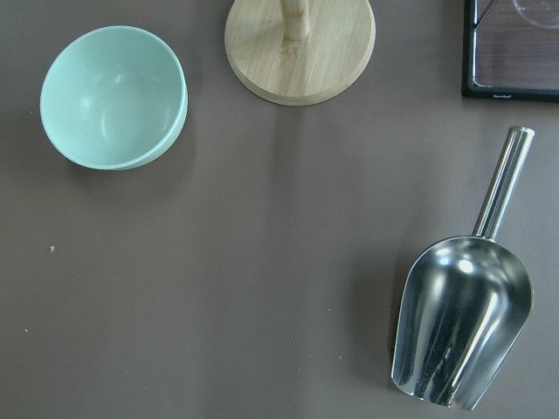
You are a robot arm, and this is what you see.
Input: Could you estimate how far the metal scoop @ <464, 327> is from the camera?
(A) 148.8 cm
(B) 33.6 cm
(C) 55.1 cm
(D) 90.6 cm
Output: (B) 33.6 cm
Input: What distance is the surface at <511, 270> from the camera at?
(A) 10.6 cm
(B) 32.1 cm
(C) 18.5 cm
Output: (B) 32.1 cm
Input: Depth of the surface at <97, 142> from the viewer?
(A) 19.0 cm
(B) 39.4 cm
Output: (B) 39.4 cm
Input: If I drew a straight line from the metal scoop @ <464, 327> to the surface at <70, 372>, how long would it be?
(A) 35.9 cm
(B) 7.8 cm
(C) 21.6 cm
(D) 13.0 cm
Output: (A) 35.9 cm
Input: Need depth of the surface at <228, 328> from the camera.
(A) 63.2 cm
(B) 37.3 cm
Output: (B) 37.3 cm
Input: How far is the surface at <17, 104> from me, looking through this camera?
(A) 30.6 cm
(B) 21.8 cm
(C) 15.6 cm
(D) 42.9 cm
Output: (D) 42.9 cm
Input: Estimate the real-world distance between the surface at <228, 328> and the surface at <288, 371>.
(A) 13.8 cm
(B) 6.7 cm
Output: (B) 6.7 cm
